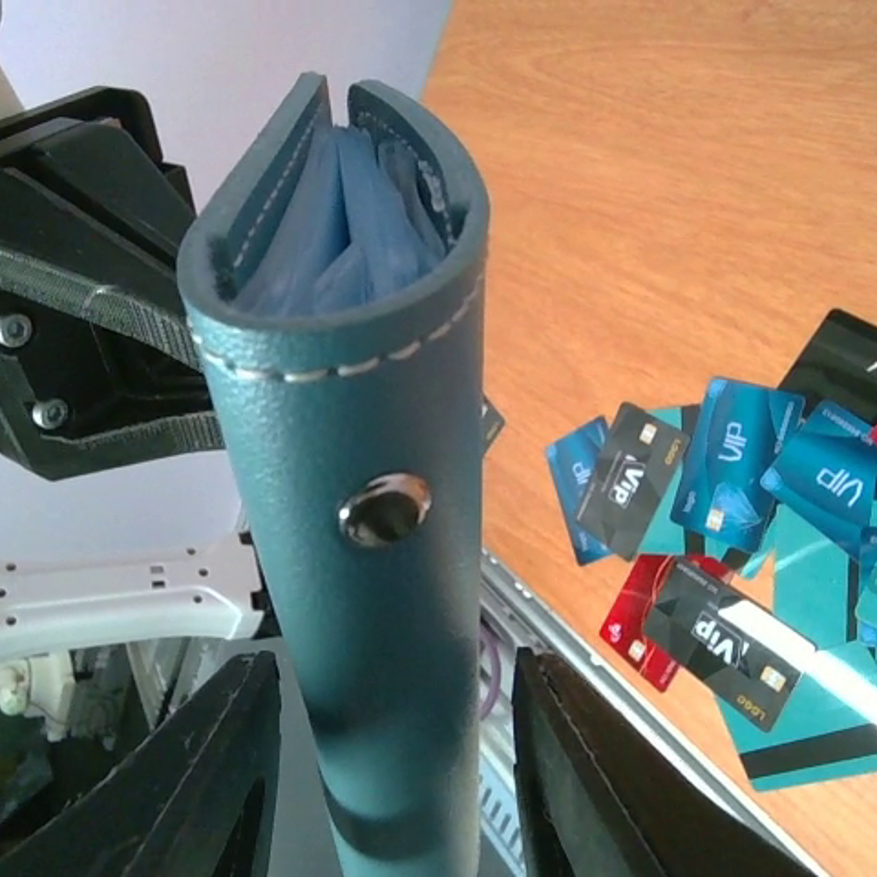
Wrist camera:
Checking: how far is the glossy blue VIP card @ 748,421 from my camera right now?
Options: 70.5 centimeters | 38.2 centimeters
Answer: 38.2 centimeters
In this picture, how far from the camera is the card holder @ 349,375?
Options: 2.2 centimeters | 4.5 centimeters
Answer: 4.5 centimeters
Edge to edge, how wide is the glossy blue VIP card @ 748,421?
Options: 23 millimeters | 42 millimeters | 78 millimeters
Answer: 42 millimeters
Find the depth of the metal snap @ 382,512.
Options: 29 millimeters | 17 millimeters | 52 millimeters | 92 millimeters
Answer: 52 millimeters
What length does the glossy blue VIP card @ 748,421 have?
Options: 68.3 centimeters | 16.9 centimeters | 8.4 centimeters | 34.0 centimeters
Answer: 8.4 centimeters
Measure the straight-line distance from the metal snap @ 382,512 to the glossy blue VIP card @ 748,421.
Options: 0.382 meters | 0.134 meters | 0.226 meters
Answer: 0.382 meters
